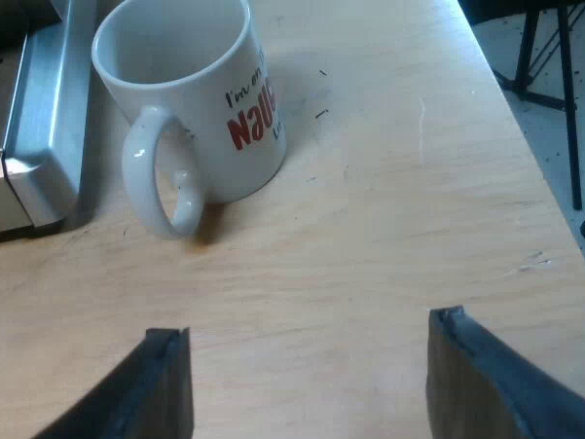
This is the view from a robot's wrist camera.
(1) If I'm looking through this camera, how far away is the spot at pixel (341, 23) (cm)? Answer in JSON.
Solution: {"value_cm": 42.6}
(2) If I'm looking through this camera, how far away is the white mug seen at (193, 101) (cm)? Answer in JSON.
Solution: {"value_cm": 28.6}
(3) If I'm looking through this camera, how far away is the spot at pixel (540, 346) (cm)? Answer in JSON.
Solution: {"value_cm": 27.2}
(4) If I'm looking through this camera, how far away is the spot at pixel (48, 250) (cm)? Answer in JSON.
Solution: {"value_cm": 35.5}
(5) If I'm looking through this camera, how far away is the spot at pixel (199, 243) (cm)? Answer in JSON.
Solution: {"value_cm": 33.9}
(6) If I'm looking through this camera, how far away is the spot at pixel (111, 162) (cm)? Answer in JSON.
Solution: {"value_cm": 38.8}
